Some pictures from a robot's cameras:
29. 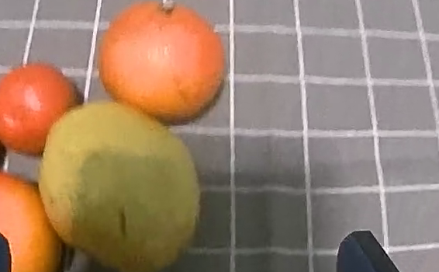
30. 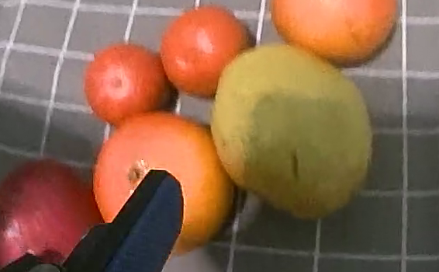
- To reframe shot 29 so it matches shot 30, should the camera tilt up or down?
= down
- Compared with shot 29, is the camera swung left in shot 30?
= yes
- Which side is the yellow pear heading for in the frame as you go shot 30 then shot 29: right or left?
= left
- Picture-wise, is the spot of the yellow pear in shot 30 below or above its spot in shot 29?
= above
